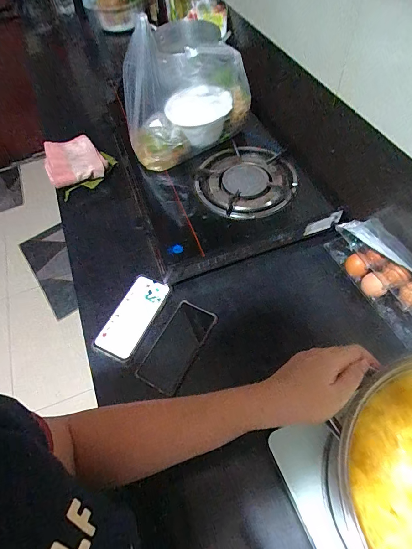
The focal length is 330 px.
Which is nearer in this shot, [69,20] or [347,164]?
[347,164]

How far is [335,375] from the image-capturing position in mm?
328

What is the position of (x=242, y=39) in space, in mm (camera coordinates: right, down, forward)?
(103, -670, 924)

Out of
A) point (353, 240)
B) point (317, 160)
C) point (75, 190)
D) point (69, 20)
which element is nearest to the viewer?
point (353, 240)

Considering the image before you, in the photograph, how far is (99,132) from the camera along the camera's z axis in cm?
96.0

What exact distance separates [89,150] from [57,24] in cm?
119.4

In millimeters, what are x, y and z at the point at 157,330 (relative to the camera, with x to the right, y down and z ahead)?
(-89, 102, 597)

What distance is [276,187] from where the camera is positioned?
0.64 m

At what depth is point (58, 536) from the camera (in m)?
0.20

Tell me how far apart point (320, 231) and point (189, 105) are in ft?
1.24

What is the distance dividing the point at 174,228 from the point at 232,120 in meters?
0.35

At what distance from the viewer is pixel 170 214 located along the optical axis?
0.86 metres

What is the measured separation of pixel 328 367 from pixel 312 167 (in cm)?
46.5

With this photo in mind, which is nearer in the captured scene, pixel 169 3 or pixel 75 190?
pixel 75 190

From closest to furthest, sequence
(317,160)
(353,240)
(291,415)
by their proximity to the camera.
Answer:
1. (291,415)
2. (353,240)
3. (317,160)

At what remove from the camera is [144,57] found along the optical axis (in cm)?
55.9

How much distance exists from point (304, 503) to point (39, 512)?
0.34 metres

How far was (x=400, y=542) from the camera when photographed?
0.977ft

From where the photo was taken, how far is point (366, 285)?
1.940 feet

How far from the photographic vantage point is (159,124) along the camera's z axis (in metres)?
0.63

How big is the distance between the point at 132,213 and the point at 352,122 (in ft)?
1.86

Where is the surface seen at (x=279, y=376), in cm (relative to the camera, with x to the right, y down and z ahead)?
(7.8, 10.9, 34.7)

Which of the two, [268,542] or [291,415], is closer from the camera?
[291,415]
